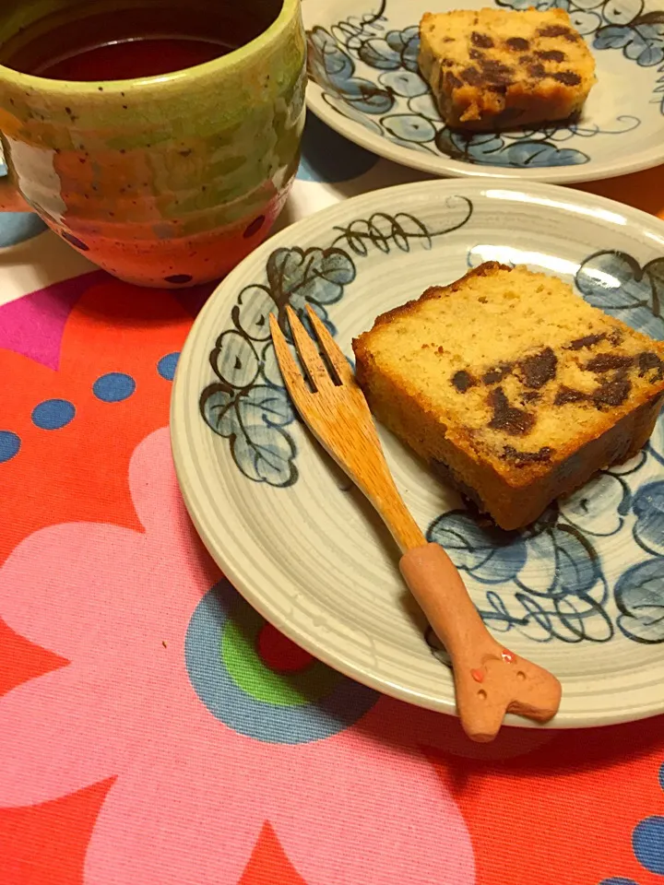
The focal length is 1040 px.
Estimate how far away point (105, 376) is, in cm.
33.4
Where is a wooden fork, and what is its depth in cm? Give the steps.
Position in the image: (420, 560)
Endpoints: (273, 317), (535, 719)
Size in the image = sqrt((535 - 273)^2 + (719 - 317)^2) = 480 px
Physical size ≈ 12.0 cm
Distance from the camera = focal length * physical size / size in the image = 1040 * 12.0 / 480 = 26.0 cm
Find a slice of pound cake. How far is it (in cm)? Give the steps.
Position in the image: (505, 66)
Endpoints: (419, 59), (594, 74)
Size in the image = sqrt((594 - 419)^2 + (74 - 59)^2) = 176 px
Physical size ≈ 7.0 cm
Distance from the camera = focal length * physical size / size in the image = 1040 * 7.0 / 176 = 41.4 cm
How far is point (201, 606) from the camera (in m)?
0.28
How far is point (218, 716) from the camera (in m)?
0.26
